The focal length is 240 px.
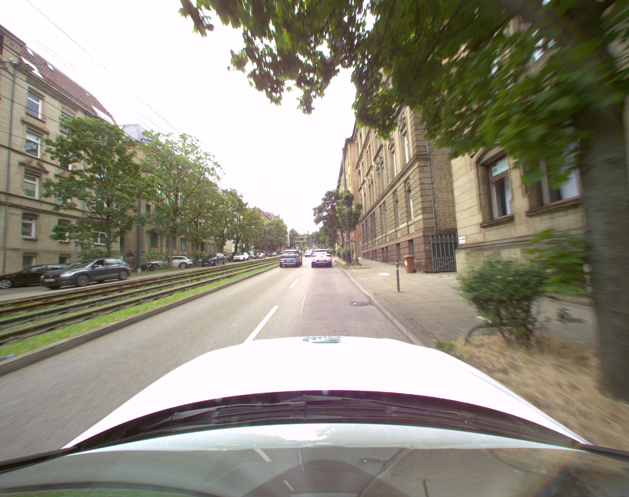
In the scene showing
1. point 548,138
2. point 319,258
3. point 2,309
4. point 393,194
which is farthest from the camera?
point 319,258

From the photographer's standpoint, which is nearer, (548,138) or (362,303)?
(548,138)

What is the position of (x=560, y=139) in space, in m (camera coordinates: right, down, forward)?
(2.02, -0.89, 1.97)

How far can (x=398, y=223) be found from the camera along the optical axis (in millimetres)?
16449

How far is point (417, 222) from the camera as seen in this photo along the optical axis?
41.6ft

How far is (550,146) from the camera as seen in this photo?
1.95m

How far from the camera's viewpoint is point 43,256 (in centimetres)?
1962

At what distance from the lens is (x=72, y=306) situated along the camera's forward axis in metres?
6.85

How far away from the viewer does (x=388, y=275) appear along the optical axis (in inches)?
466

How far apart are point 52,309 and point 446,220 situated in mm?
15649

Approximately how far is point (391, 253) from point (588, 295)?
15.9 m

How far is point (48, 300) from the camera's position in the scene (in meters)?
8.75

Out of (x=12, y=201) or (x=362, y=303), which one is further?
(x=12, y=201)

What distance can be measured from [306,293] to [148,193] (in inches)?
744

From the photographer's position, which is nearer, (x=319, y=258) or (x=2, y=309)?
(x=2, y=309)

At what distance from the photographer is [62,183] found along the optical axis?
1740 cm

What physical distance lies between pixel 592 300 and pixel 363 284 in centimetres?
781

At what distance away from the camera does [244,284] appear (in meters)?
10.7

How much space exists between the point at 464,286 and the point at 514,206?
15.9 ft

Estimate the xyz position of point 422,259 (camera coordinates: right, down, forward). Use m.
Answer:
(5.33, 0.63, 12.08)

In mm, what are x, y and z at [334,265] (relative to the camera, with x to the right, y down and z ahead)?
(1421, 1672, 22100)

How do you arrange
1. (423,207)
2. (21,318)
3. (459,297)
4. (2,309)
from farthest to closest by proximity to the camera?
(423,207) > (2,309) > (21,318) > (459,297)

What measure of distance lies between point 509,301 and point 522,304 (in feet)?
1.32
